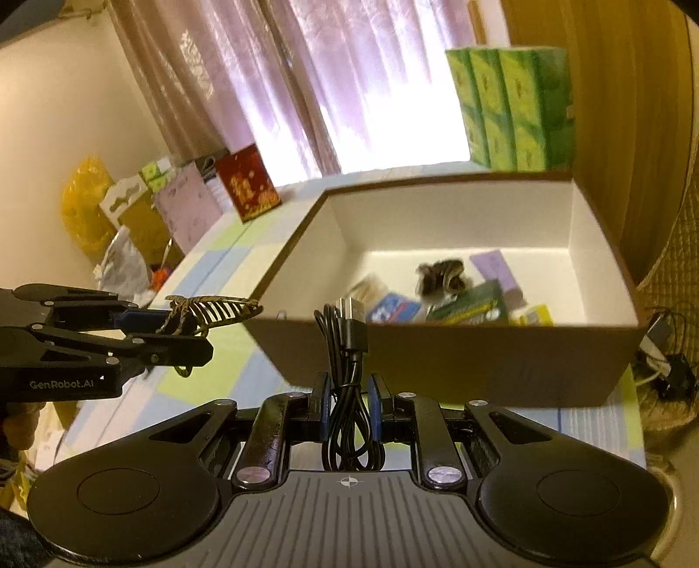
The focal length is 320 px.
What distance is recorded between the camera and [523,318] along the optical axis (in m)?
0.314

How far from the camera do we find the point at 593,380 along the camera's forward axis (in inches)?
8.00

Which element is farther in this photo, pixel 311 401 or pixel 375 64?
pixel 375 64

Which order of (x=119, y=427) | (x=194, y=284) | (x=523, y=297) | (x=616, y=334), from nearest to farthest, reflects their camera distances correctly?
(x=616, y=334), (x=523, y=297), (x=119, y=427), (x=194, y=284)

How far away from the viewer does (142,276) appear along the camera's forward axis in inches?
46.01

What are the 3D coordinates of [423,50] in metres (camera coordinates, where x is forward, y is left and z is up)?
(1.070, -0.321, 1.082)

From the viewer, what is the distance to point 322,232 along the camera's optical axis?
0.434 meters

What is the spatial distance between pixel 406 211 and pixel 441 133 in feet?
3.894

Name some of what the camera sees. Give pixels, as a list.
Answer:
- bundled black USB cable [347, 350]

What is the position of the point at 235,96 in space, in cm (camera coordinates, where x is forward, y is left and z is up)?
(139.0, 59.0, 107.8)

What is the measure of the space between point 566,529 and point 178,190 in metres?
1.560

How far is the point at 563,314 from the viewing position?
1.025 ft

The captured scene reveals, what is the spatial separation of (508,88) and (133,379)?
78.8 centimetres

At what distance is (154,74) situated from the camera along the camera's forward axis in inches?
52.93

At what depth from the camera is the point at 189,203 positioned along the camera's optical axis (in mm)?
1333

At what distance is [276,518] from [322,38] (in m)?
1.649

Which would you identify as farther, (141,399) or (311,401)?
(141,399)

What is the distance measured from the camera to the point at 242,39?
1.138 meters
